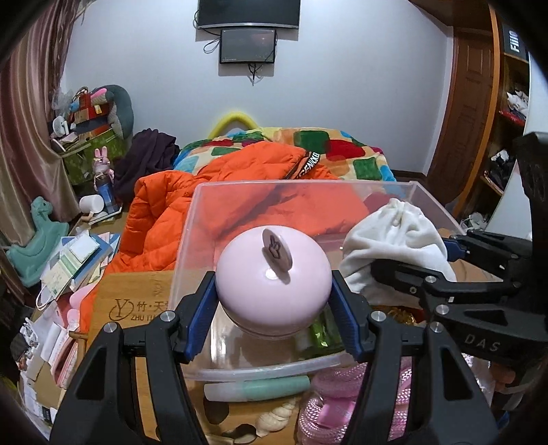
* **width of the pink round jar near (x=271, y=284) in scene (centimeters):** 5.7
* **measured depth of the pink round jar near (x=271, y=284) (centimeters):** 8.6
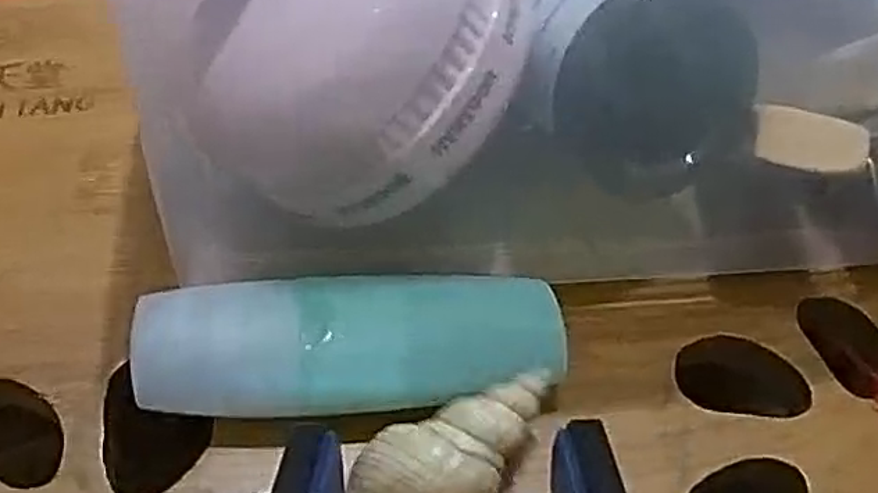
* **width of the teal bottle near (x=348, y=342) in scene (centimeters):** 2.2
* **measured depth of the teal bottle near (x=348, y=342) (centimeters):** 13.3
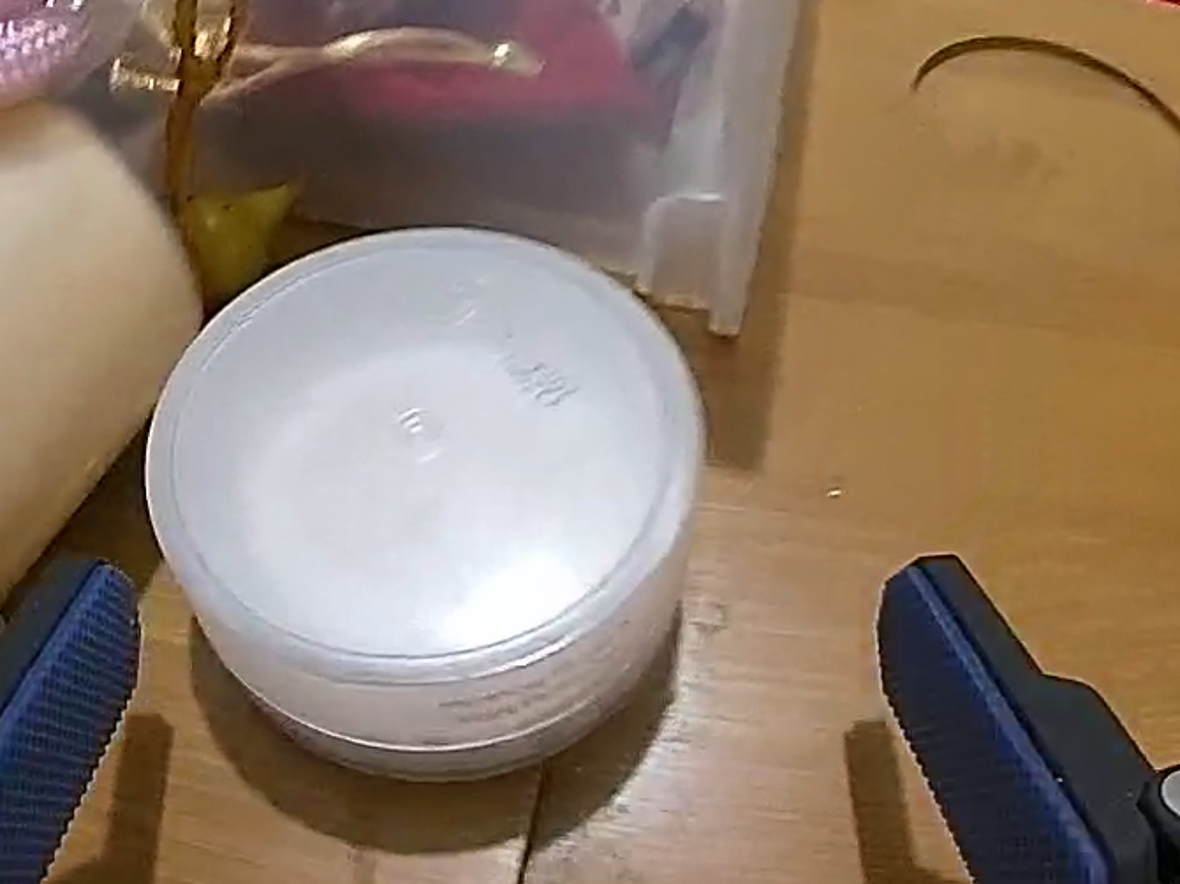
* **width of the round white container near (x=427, y=478) in scene (centimeters):** 6.1
* **measured depth of the round white container near (x=427, y=478) (centimeters):** 11.8
